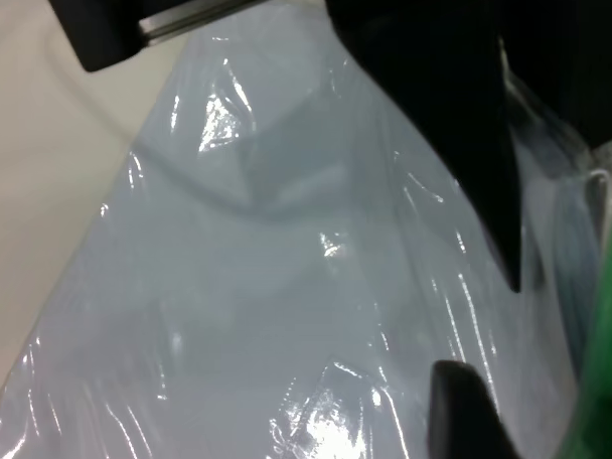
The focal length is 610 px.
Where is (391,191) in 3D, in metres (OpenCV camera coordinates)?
(0.032, -0.014, 0.233)

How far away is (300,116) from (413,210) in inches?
2.37

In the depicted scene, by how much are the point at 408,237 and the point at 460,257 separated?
20 millimetres

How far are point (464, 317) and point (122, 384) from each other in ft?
0.430

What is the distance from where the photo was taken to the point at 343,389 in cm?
22.3

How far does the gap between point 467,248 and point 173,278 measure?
0.112 metres

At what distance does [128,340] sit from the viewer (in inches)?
9.34

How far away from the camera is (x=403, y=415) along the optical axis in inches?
8.60

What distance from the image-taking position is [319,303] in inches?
9.01

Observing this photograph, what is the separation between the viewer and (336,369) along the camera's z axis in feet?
0.735

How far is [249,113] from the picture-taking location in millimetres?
255

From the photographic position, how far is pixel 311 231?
0.768 ft

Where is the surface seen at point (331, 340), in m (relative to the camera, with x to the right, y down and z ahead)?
(0.009, 0.041, 0.226)

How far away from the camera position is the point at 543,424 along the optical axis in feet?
0.709

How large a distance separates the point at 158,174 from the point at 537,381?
0.542ft

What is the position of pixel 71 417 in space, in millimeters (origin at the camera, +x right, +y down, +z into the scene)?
(-90, 72, 236)

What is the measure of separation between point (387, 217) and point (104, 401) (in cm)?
12.9

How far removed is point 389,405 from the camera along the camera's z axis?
219 millimetres
